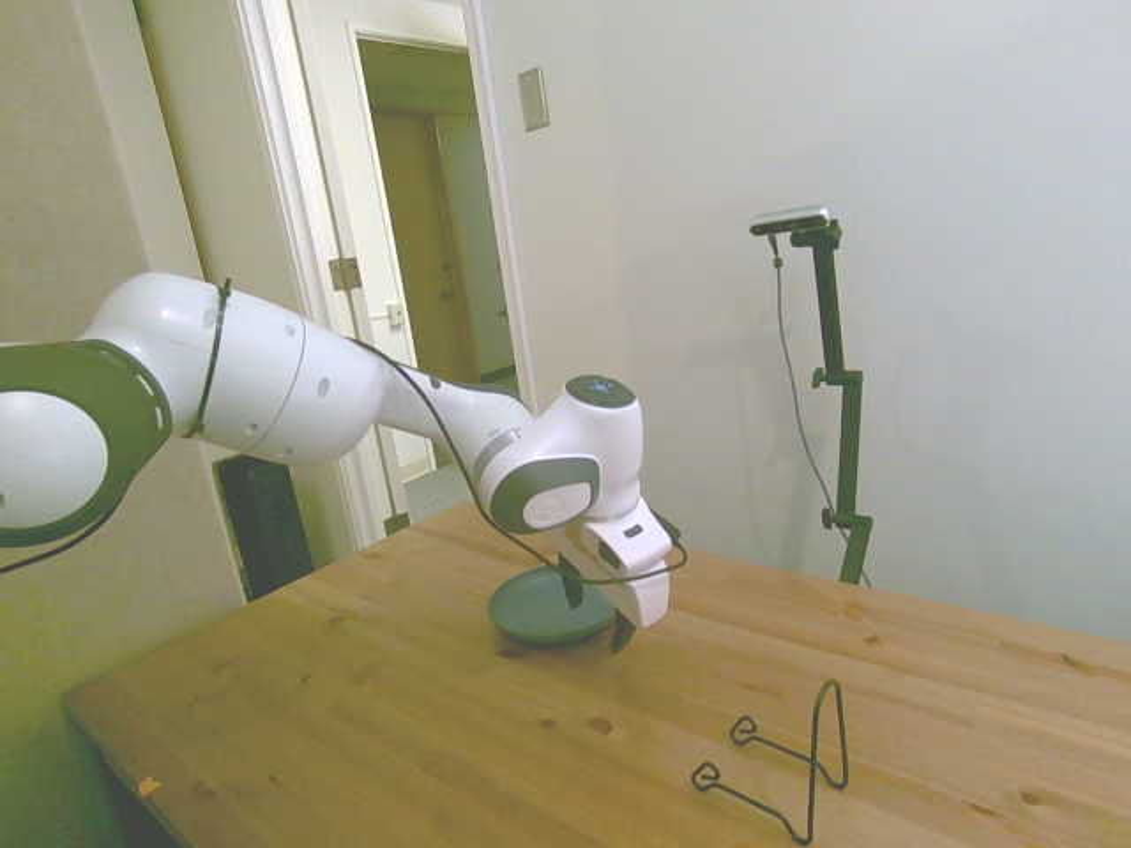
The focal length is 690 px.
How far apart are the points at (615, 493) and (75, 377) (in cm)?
46.2
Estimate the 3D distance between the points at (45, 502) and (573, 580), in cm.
59.9
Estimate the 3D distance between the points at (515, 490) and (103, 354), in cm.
33.2
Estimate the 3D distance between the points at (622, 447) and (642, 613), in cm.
18.3
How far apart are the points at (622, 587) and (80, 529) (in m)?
0.501
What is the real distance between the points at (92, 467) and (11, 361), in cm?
6.3
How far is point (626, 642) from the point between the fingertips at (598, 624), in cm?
5.3
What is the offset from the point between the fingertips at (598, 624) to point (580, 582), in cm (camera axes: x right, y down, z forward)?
-2.2, -5.1, 0.6
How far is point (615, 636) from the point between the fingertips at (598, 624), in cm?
5.7
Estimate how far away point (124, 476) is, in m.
0.374
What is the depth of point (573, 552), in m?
0.805
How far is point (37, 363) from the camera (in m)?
0.347
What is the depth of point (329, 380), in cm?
48.1
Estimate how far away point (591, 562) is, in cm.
77.7
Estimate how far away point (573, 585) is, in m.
0.860
